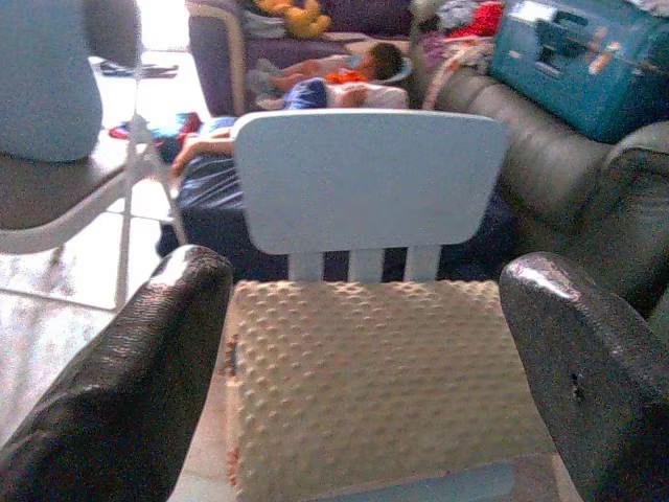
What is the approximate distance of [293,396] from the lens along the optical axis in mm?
464

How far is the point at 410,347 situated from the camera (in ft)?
1.74

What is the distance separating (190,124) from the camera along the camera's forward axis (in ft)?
5.16

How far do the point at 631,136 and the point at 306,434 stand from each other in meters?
0.88

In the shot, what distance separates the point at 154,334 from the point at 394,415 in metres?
0.44

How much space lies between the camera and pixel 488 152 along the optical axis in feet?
1.90

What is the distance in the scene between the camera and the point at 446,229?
0.62m

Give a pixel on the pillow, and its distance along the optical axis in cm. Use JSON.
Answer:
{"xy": [376, 377], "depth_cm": 49.2}

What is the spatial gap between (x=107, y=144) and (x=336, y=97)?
0.68m

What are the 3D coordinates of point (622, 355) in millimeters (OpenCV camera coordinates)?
(42, 15, 63)

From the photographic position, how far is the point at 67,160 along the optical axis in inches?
31.60

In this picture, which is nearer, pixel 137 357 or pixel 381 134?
pixel 137 357

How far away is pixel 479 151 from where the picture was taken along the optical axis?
22.68 inches

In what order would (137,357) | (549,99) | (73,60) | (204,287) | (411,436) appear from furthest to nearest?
(549,99) > (73,60) > (411,436) > (204,287) > (137,357)

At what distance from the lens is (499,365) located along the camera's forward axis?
531 millimetres

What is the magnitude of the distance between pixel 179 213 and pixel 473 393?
79.3 centimetres

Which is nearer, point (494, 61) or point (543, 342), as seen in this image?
point (543, 342)

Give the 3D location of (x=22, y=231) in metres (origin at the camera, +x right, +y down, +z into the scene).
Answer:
(-0.482, -0.033, 0.644)
